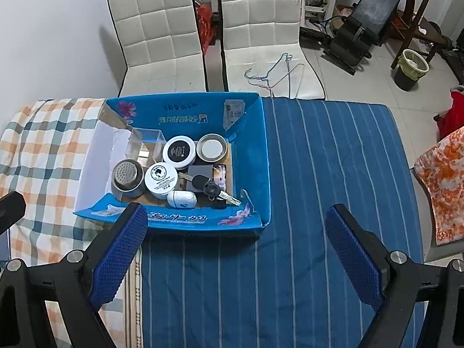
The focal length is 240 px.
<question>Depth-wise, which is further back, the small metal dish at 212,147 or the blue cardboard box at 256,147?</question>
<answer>small metal dish</answer>
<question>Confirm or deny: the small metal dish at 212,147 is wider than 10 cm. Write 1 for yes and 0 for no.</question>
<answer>0</answer>
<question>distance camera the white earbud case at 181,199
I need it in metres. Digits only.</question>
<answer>0.429</answer>
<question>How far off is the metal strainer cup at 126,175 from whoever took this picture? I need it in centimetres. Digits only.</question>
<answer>43.0</answer>
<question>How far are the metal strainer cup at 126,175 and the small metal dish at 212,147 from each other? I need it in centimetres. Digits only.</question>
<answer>18.1</answer>
